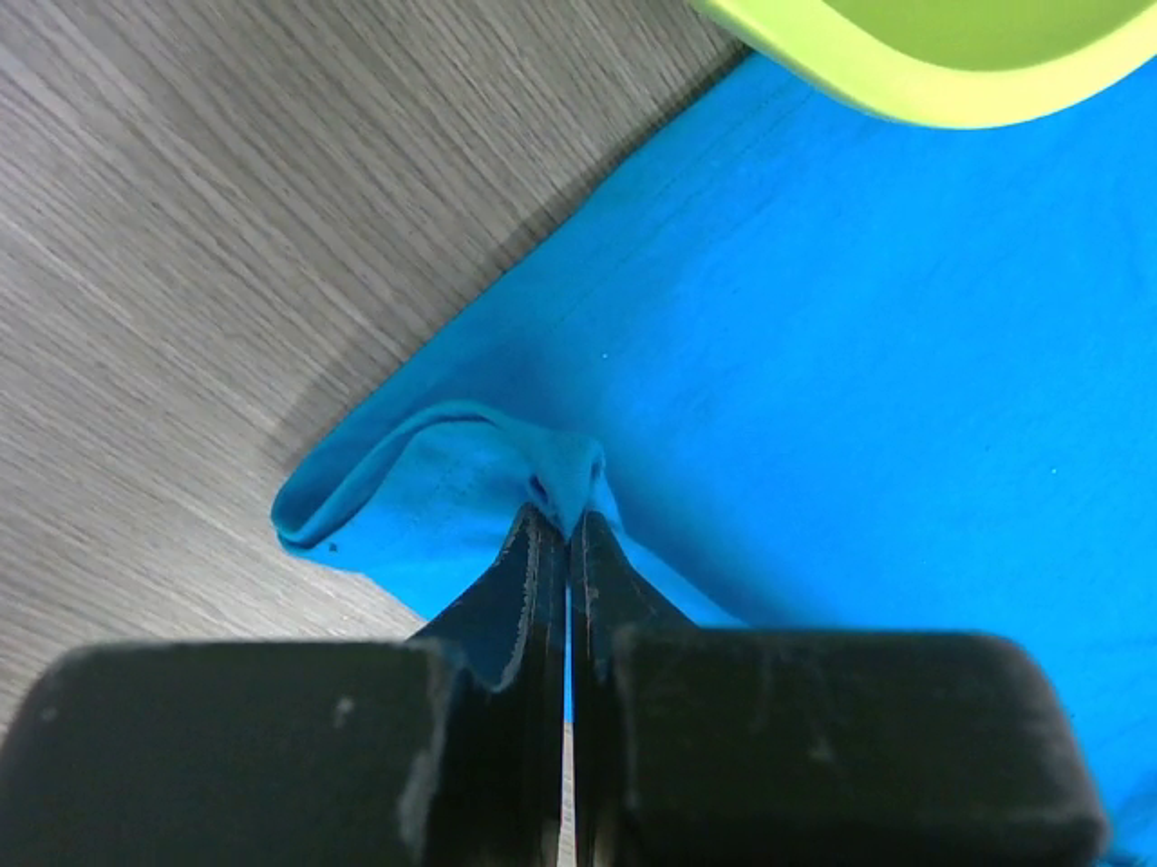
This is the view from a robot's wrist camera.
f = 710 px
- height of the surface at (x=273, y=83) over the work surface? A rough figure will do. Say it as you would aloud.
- Zero centimetres
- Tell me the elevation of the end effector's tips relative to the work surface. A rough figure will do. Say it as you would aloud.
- Six centimetres
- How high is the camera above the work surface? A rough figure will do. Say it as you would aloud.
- Eighteen centimetres
